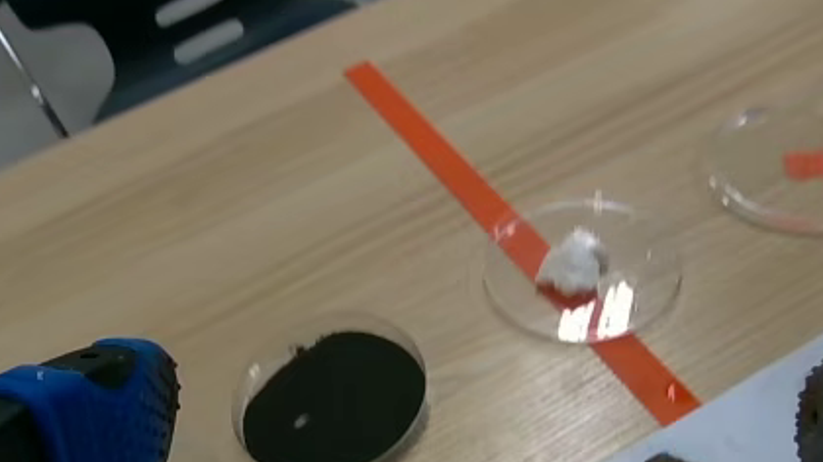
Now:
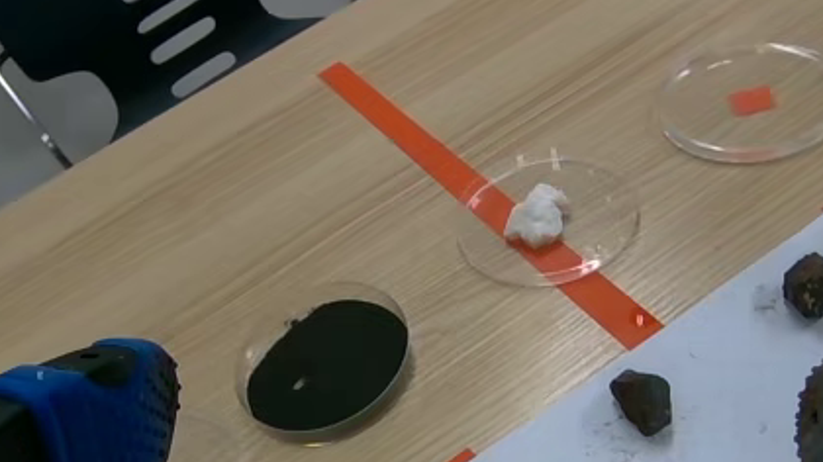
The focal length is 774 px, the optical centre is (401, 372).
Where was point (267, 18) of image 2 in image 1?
out of view
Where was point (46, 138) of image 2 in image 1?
[36, 91]
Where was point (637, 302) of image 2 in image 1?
[674, 374]
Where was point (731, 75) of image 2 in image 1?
[786, 133]
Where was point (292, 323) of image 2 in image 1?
[298, 351]
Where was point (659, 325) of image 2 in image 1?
[696, 403]
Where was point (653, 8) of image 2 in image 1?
[706, 48]
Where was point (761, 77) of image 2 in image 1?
[819, 139]
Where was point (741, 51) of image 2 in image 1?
[797, 109]
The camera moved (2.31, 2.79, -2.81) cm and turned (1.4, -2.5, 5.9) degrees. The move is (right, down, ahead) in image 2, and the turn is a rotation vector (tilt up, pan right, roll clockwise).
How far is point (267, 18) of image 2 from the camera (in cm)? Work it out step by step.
In image 1: out of view, so can't triangulate
Estimated depth ≈ 119.0 cm
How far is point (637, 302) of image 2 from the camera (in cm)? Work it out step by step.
In image 1: (674, 374)
Lens distortion: small
Without the rotation = (674, 374) rotated by (-1.4, 2.5, -5.9) degrees = (712, 363)
Parallax in x = 712 - 637 = 75 px
Pixels from centre = 712 - 401 = 311 px
Depth = (focal length * move right - pixels from centre * move ahead) / parallax = (774 * 2.31 - 311 * (-2.81)) / 75 = (1787.94 - (-873.91)) / 75 = 2661.85 / 75 = 35.5 cm
